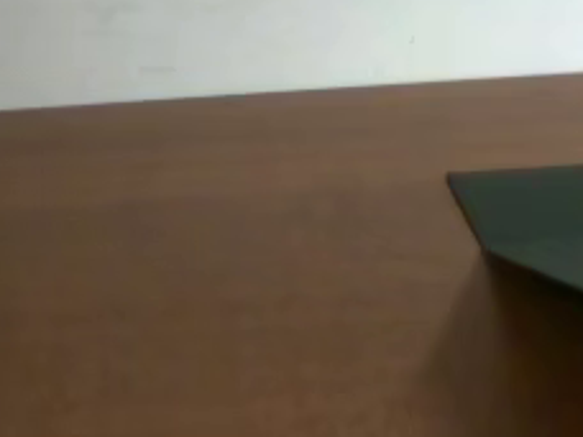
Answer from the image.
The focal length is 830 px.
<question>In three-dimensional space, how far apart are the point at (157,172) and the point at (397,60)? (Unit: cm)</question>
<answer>21.5</answer>
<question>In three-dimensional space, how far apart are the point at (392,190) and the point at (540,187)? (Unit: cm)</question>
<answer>8.6</answer>
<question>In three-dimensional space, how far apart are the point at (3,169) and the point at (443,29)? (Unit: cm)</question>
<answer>33.1</answer>
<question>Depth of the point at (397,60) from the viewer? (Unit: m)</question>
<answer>0.630</answer>
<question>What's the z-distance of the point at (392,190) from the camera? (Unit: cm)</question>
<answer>49.9</answer>
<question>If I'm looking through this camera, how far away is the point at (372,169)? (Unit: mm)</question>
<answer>522</answer>
